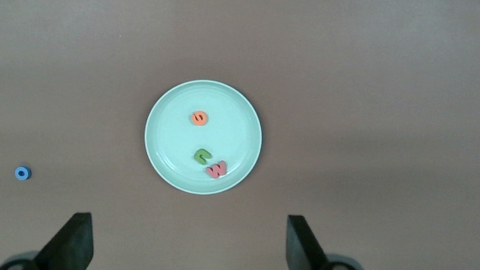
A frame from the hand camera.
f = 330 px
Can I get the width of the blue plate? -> 19.8 cm.
